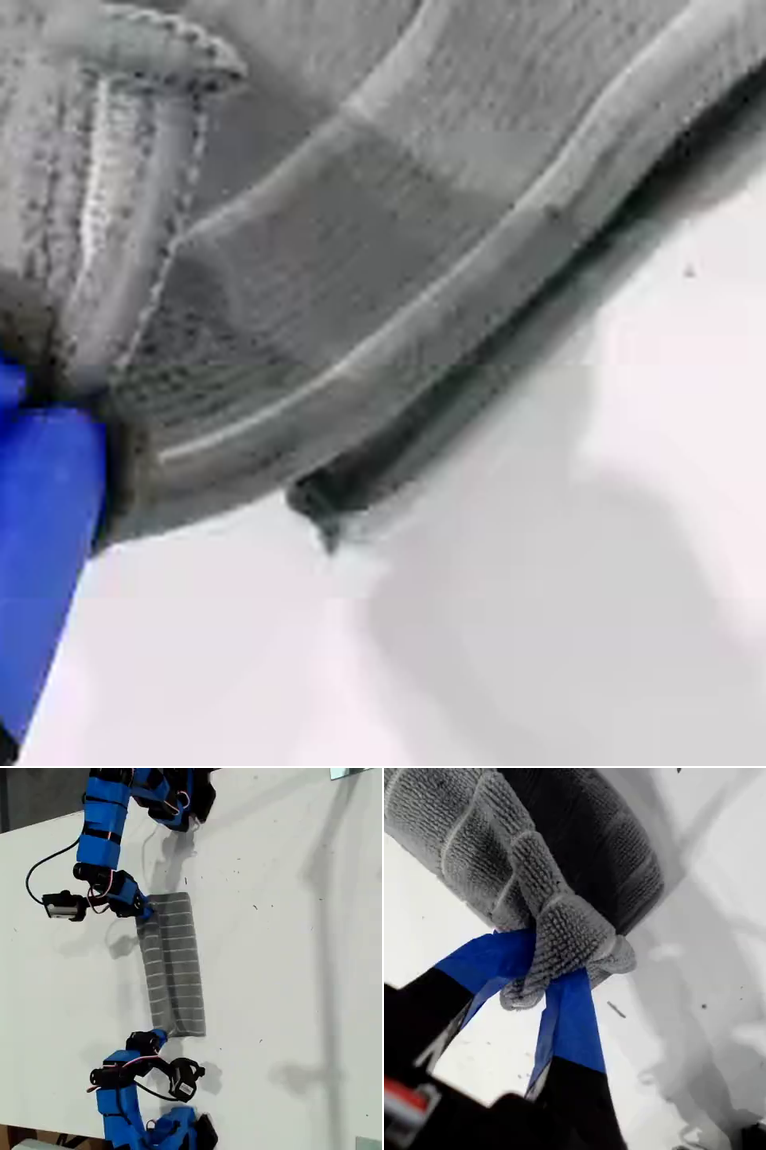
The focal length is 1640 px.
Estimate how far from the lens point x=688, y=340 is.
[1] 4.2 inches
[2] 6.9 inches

2

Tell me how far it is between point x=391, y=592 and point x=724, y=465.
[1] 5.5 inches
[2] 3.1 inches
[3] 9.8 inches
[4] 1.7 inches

4

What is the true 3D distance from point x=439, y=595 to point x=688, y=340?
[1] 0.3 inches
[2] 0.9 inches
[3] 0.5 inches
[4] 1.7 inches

4

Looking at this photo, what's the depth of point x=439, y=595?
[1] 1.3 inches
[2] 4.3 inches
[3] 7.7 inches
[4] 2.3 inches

3

